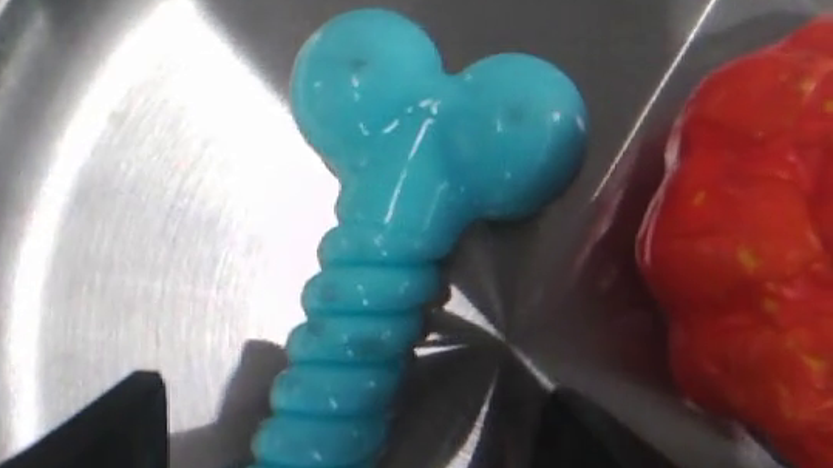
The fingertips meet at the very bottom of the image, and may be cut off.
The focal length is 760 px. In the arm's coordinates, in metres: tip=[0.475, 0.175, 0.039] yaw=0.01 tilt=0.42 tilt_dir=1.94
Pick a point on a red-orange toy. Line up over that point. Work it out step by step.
Red-orange toy: pixel (748, 261)
Spot straight below the gripper: (359, 432)
Gap right in the picture ≈ 0.062 m
Gap up in the picture ≈ 0.032 m
Picture right, in the arm's axes = (cos(yaw), sin(yaw)) = (cos(0.01), sin(0.01)) = (1.000, 0.010)
Picture up, in the arm's axes = (-sin(yaw), cos(yaw)) = (-0.010, 1.000)
Move = gap right × picture right + gap up × picture up = 0.062 × (1.000, 0.010) + 0.032 × (-0.010, 1.000) = (0.062, 0.033) m
Target = tip + move = (0.475, 0.175) + (0.062, 0.033) = (0.537, 0.208) m
Length of the move = √(0.062² + 0.033²) = 0.070 m
Lined up to begin with (within 0.02 m)? 0.070 ≥ 0.02, so no
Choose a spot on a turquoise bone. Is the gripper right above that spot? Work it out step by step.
Turquoise bone: pixel (377, 294)
Spot straight below the gripper: (359, 432)
Gap right in the picture ≈ 0.002 m
Gap up in the picture ≈ 0.026 m
Picture right, in the arm's axes = (cos(yaw), sin(yaw)) = (cos(0.01), sin(0.01)) = (1.000, 0.010)
Picture up, in the arm's axes = (-sin(yaw), cos(yaw)) = (-0.010, 1.000)
Move = gap right × picture right + gap up × picture up = 0.002 × (1.000, 0.010) + 0.026 × (-0.010, 1.000) = (0.002, 0.026) m
Target = tip + move = (0.475, 0.175) + (0.002, 0.026) = (0.477, 0.201) m
Length of the move = √(0.002² + 0.026²) = 0.026 m
Lined up (within 0.02 m)? 0.026 ≥ 0.02, so no
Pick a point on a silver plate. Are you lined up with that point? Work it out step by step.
Silver plate: pixel (108, 201)
Spot straight below the gripper: (359, 432)
Gap right in the picture ≈ -0.060 m
Gap up in the picture ≈ 0.044 m
Picture right, in the arm's axes = (cos(yaw), sin(yaw)) = (cos(0.01), sin(0.01)) = (1.000, 0.010)
Picture up, in the arm's axes = (-sin(yaw), cos(yaw)) = (-0.010, 1.000)
Move = gap right × picture right + gap up × picture up = -0.060 × (1.000, 0.010) + 0.044 × (-0.010, 1.000) = (-0.060, 0.043) m
Target = tip + move = (0.475, 0.175) + (-0.060, 0.043) = (0.415, 0.218) m
Length of the move = √((-0.060)² + 0.043²) = 0.074 m
Lined up (within 0.02 m)? 0.074 ≥ 0.02, so no
